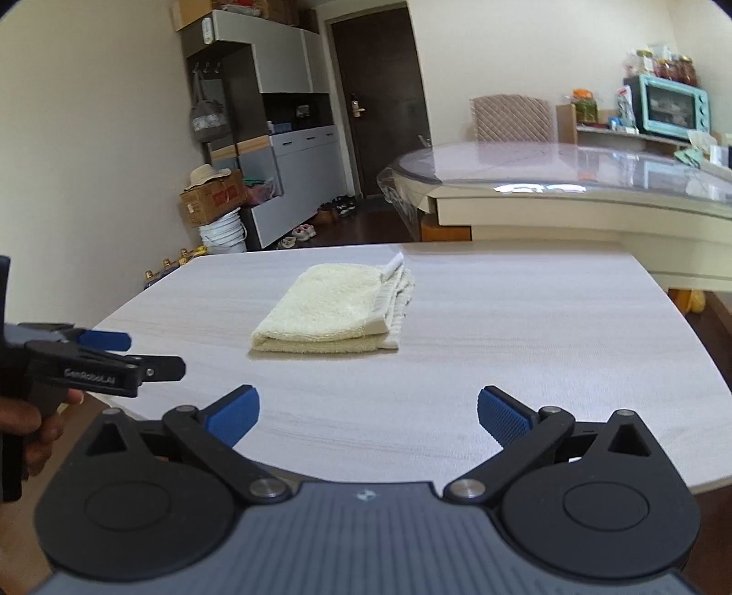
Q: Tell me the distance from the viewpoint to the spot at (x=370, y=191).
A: Approx. 349.7 centimetres
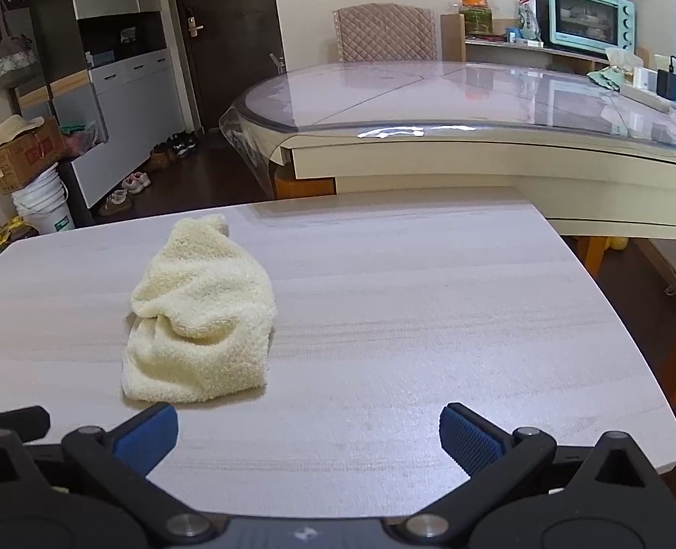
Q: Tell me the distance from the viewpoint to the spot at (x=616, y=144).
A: Approx. 42.1 centimetres
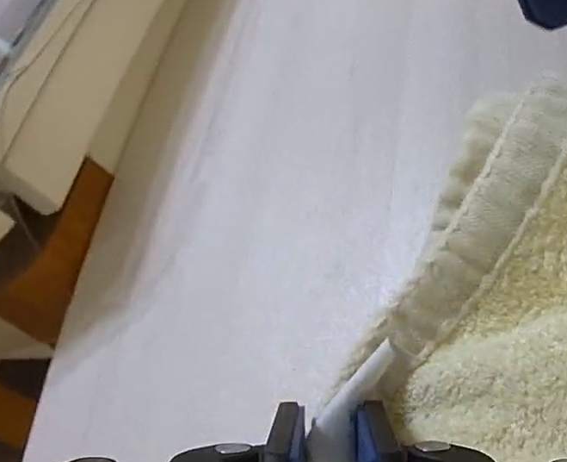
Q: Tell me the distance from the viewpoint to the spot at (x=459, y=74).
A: Approx. 22.7 centimetres
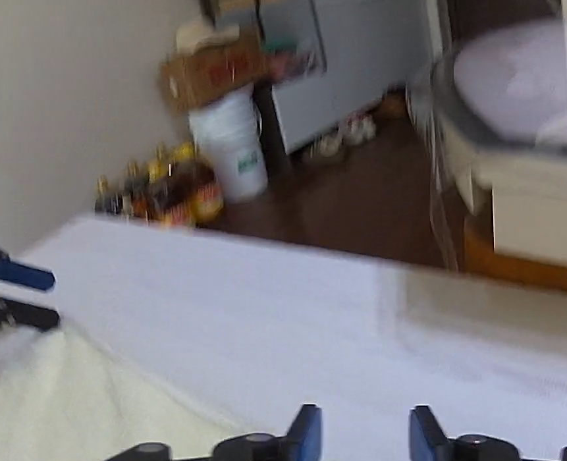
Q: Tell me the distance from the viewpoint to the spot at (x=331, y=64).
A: Approx. 237.0 centimetres
